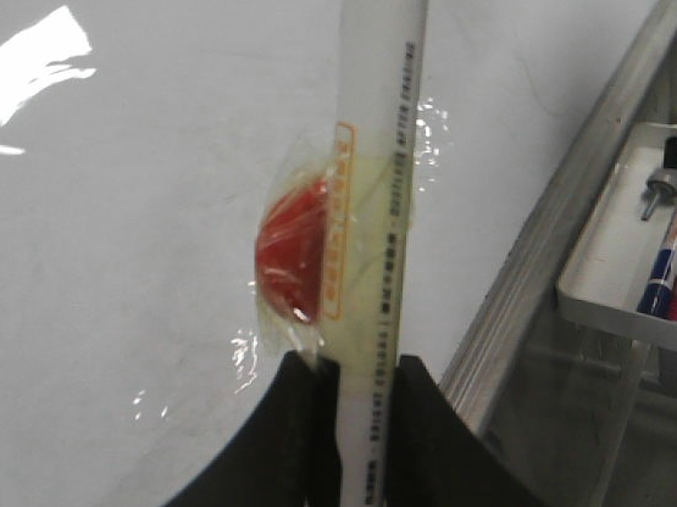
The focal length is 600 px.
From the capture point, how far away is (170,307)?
0.18 metres

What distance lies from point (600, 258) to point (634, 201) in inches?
2.67

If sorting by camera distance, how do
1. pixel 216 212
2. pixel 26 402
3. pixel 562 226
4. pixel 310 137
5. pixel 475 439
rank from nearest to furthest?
1. pixel 475 439
2. pixel 26 402
3. pixel 216 212
4. pixel 310 137
5. pixel 562 226

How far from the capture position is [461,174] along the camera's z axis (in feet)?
0.79

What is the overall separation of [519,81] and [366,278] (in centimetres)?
20.6

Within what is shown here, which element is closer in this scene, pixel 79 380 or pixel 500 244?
pixel 79 380

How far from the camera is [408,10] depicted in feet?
0.33

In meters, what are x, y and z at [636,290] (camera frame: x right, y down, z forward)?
(0.201, 0.025, 0.406)

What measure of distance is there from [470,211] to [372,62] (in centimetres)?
14.5

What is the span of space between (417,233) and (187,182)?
85 mm

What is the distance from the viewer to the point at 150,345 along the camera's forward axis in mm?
175

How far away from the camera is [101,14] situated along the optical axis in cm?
20.1

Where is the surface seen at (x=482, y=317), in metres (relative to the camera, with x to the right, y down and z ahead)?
(0.053, 0.023, 0.221)

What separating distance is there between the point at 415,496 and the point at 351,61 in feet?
0.22

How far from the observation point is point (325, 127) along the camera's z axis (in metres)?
0.22

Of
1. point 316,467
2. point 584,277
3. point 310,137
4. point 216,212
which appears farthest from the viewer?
point 584,277

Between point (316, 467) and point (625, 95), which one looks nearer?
point (316, 467)

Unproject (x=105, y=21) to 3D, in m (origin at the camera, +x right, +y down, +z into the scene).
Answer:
(-0.077, -0.077, 0.201)

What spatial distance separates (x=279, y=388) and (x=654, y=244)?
411 millimetres

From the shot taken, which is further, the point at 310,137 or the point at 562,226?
the point at 562,226

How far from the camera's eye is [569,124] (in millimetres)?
279

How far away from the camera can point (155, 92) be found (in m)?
0.20

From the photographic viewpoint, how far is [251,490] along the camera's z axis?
0.235 feet
